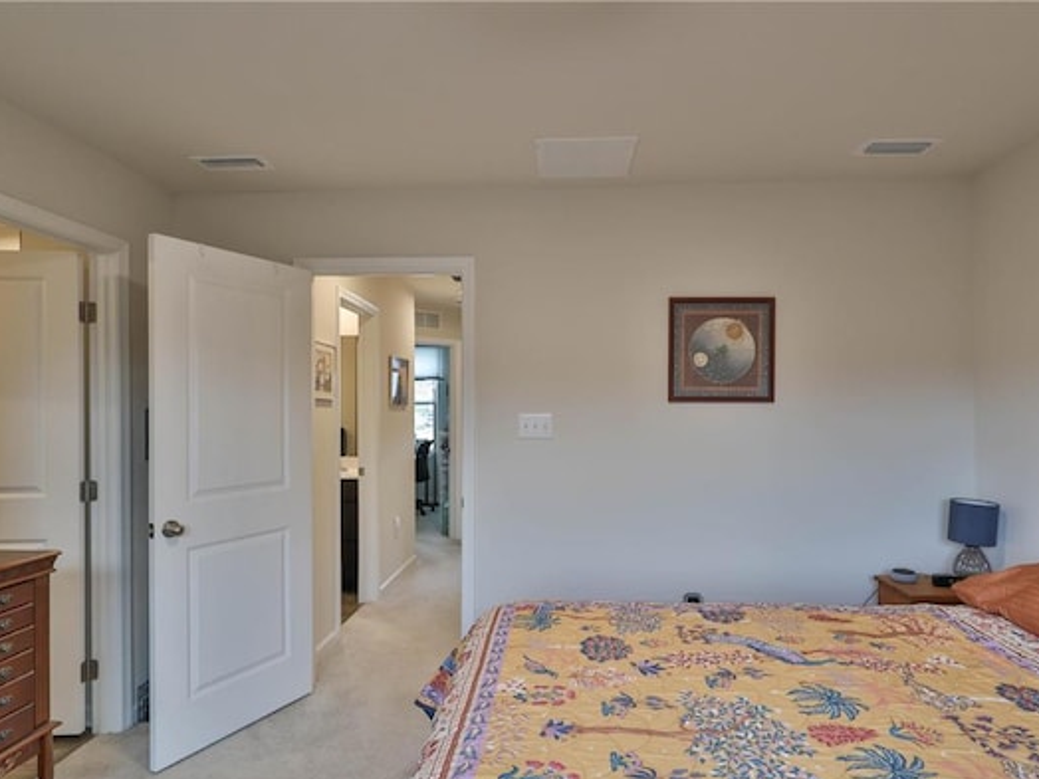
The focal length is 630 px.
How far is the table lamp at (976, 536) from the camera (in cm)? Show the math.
Opposite edges: (972, 498), (972, 575)
Real size ≈ 33.0 cm
Size in pixels = 575 - 498 = 77 px
Distance from the camera = focal length * real size / size in pixels = 630 * 33.0 / 77 = 270.0 cm
